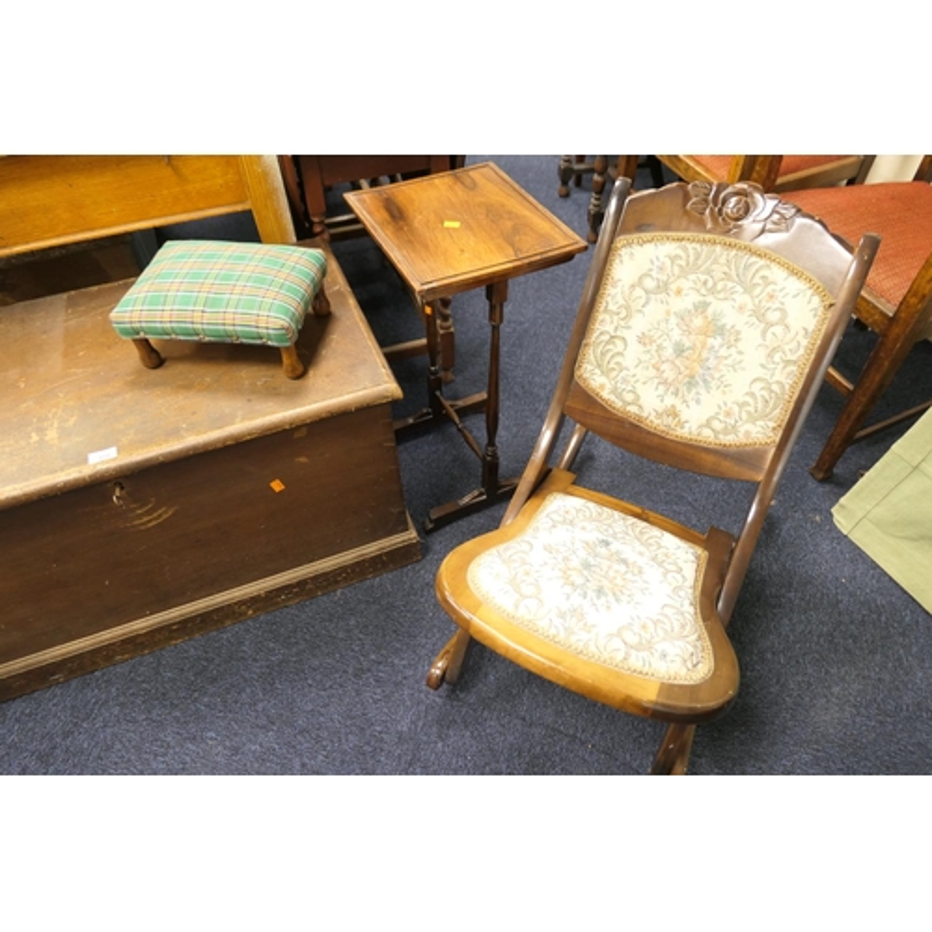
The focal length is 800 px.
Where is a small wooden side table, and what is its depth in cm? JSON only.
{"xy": [453, 263], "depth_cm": 125.4}
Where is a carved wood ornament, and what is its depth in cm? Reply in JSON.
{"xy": [740, 209], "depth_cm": 113.7}
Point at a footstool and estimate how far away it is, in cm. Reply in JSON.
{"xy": [224, 297], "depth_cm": 124.9}
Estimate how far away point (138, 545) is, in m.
1.347
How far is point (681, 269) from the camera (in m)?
1.189
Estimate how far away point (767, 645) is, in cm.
150.4
